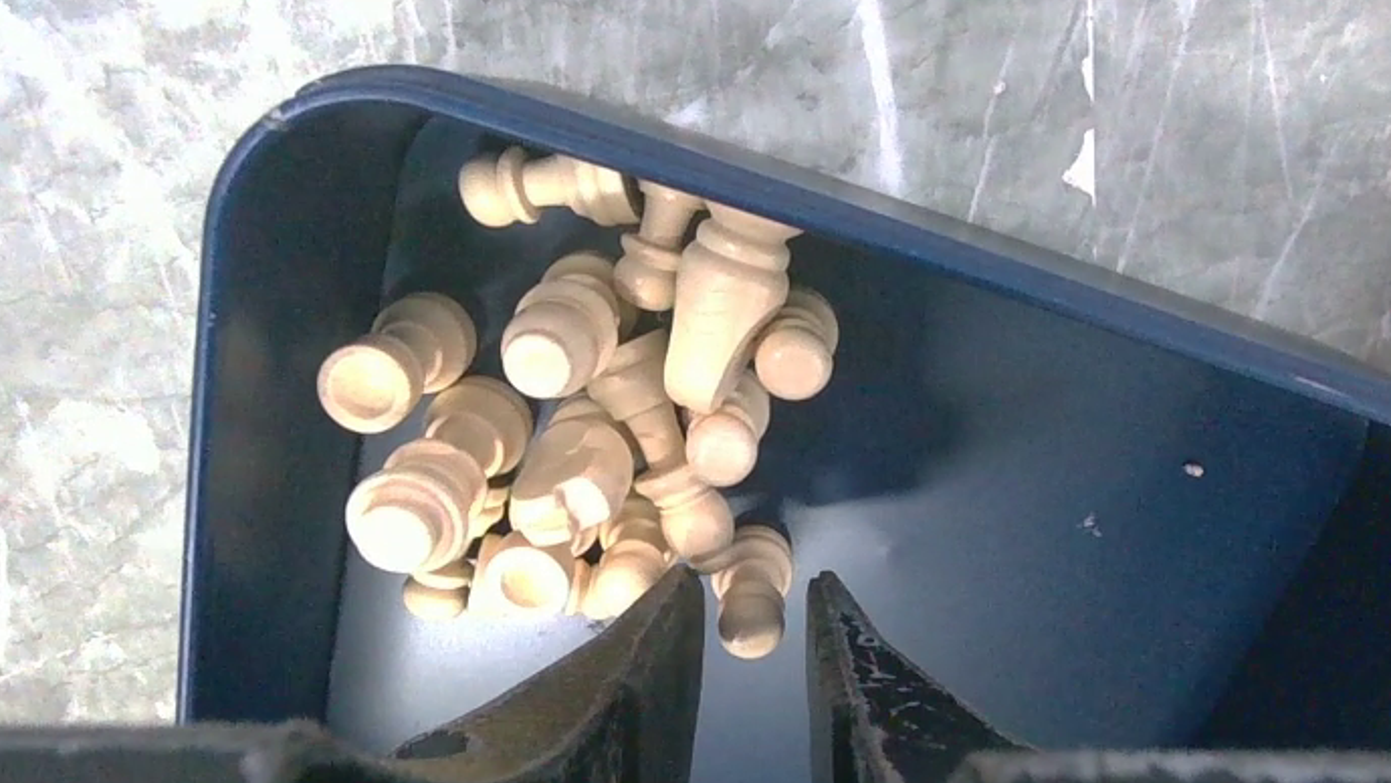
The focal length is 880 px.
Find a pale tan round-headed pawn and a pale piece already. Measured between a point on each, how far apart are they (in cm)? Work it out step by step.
Pale tan round-headed pawn: pixel (800, 338), depth ≈ 12.9 cm
Pale piece already: pixel (408, 360), depth ≈ 12.6 cm
Offset across the image ≈ 5.7 cm
Depth offset = 12.9 - 12.6 = 0.3 cm
Total distance = √(offset across the image² + depth offset²) = √(5.7² + 0.3²) = 5.7 cm
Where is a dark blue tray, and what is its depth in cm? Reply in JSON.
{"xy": [1353, 592], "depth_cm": 16.1}
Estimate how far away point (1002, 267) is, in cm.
9.9
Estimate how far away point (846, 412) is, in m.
0.162
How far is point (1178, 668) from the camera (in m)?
0.185
